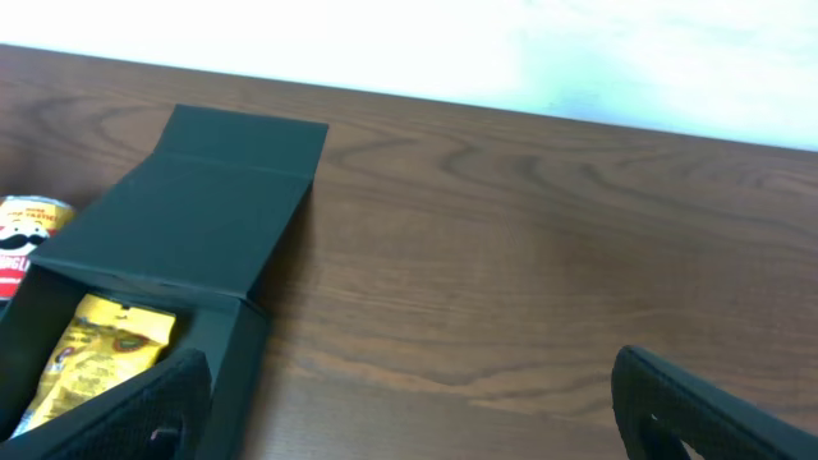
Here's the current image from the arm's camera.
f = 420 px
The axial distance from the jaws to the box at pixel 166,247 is 10.5 inches.
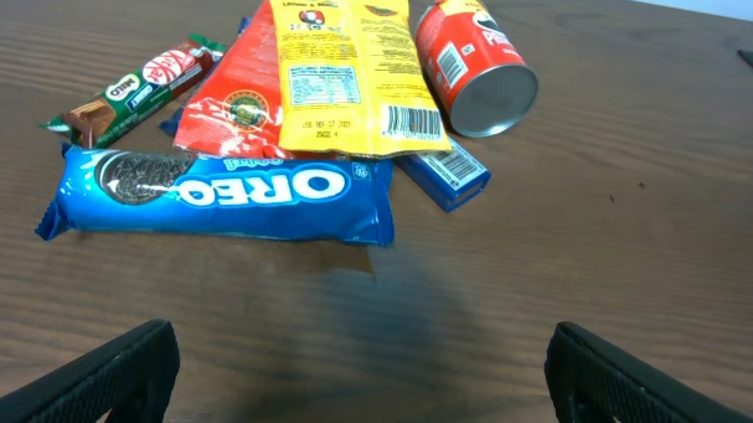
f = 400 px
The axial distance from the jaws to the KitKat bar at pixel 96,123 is 7.0 inches.
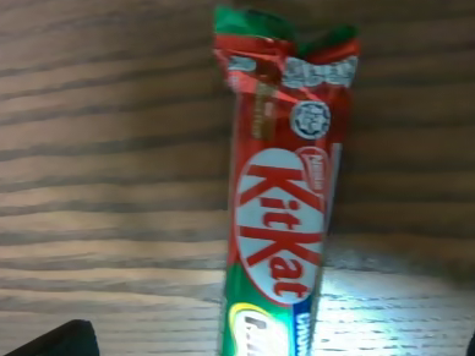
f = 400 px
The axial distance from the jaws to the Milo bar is 1.2 inches.
